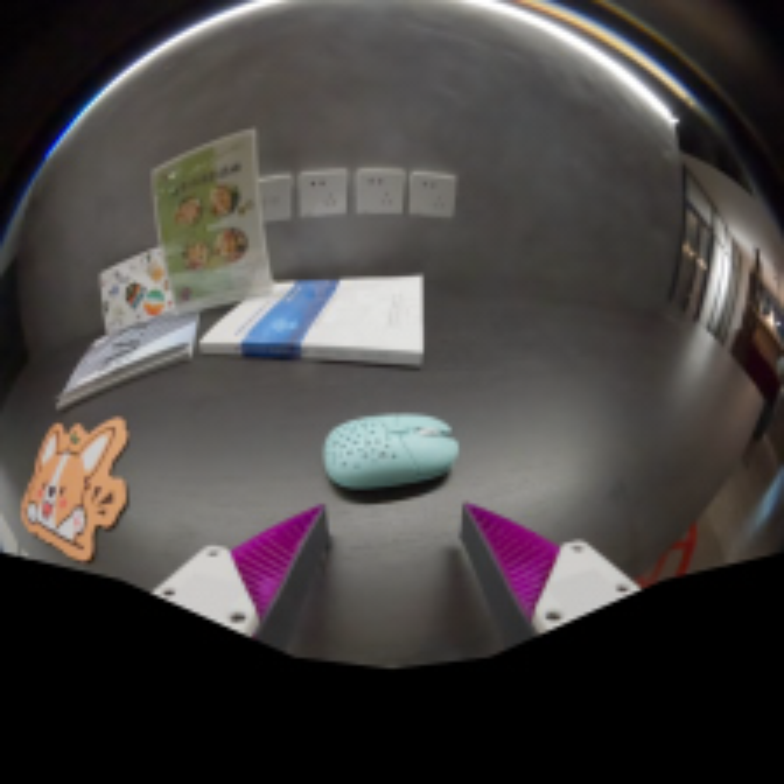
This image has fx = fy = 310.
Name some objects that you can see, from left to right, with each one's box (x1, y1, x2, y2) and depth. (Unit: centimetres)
- white and blue book: [200, 276, 424, 368], 39.4 cm
- white wall socket: [259, 175, 294, 224], 44.0 cm
- white wall socket: [298, 168, 346, 217], 45.7 cm
- light blue computer mouse: [322, 413, 458, 490], 21.5 cm
- white wall socket: [354, 168, 406, 214], 47.3 cm
- white wall socket: [410, 172, 458, 217], 48.8 cm

